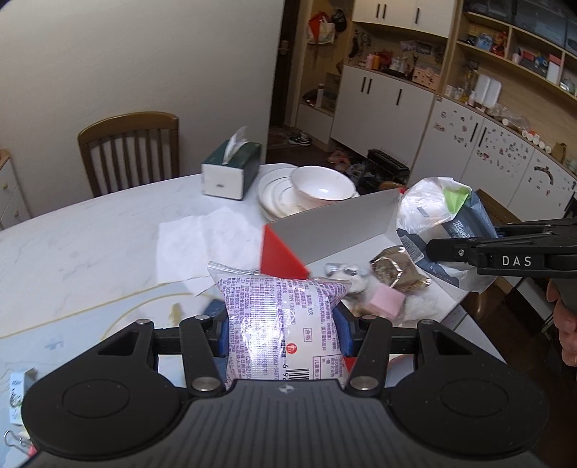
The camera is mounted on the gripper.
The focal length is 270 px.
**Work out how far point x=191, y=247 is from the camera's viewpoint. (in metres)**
That's 0.422 m.

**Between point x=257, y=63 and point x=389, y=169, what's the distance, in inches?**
It's about 53.1 in.

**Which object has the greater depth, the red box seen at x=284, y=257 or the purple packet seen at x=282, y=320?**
The red box is further away.

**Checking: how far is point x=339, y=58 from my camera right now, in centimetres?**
Around 230.8 cm.

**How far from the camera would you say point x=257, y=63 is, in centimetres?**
That's 107.5 cm.

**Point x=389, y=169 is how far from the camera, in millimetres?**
I'd estimate 1986 mm.

